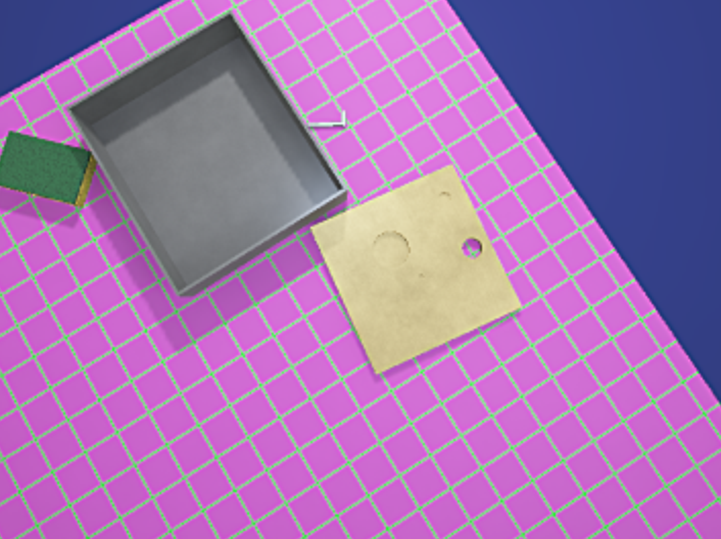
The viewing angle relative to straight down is 4 degrees.
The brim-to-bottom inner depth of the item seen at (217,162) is 7.0 cm.
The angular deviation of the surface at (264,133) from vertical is 90 degrees.
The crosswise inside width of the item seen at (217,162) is 22.7 cm.
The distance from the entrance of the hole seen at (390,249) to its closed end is 0.9 cm.
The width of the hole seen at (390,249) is 4.7 cm.
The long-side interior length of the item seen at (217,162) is 26.0 cm.
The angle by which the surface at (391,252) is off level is 1 degree.
